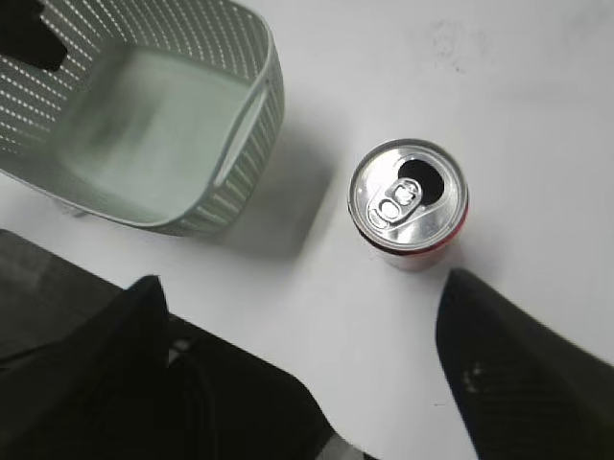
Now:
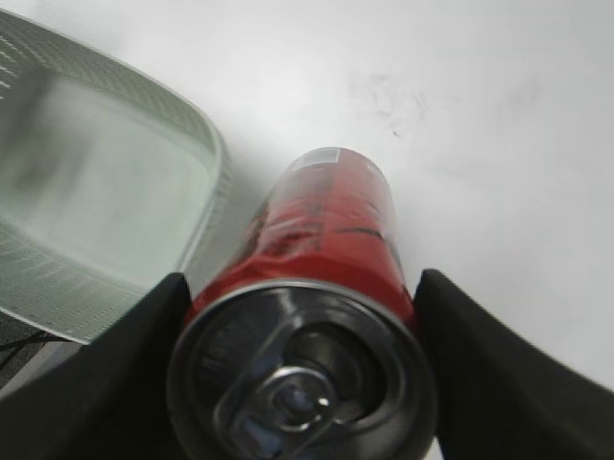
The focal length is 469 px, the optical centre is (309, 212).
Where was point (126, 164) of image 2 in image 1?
[190, 119]
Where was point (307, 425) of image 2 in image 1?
moved
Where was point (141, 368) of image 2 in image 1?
on the gripper
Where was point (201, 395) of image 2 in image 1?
moved
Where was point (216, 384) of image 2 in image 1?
moved
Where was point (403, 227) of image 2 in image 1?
[474, 166]
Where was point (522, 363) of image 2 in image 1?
on the gripper
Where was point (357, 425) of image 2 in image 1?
moved
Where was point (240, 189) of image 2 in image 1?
[299, 142]
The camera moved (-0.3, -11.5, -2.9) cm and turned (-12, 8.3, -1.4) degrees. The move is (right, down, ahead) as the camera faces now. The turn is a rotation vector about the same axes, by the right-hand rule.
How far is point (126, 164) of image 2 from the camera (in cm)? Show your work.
Match in image 1: (190, 119)
Lens distortion: small
Corrected for the turn = (190, 119) rotated by (12, -8.3, 1.4) degrees = (107, -1)
Parallax in y = -1 − 164 = -165 px
Pixels from centre = -1 − 212 = -213 px
Depth = (focal length × move down − pixels from centre × move ahead) ÷ parallax = (469 × (-11.5) − (-213) × (-2.9)) ÷ (-165) = (-5393.5 − 617.7) ÷ (-165) = -6011.2 ÷ (-165) = 36.4 cm
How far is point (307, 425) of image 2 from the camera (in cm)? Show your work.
Match in image 1: it moved, so can't triangulate
Depth by eye ≈ 9.3 cm
